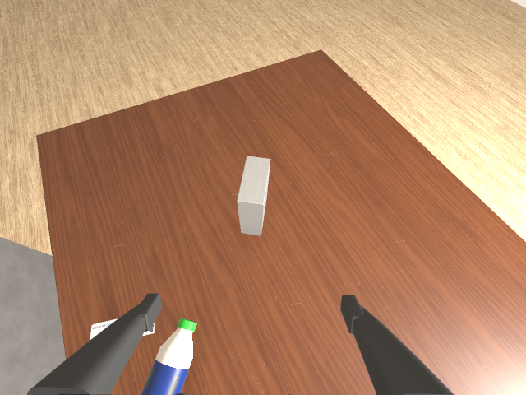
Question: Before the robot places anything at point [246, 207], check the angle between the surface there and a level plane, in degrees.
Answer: 90

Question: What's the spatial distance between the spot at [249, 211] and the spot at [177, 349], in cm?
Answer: 24

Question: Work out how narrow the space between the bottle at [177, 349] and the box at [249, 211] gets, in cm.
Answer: 19

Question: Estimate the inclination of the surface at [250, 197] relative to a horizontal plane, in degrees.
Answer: 1

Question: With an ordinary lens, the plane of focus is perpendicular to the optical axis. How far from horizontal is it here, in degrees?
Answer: 29

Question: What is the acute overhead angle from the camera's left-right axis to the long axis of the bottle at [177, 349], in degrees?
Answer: 74

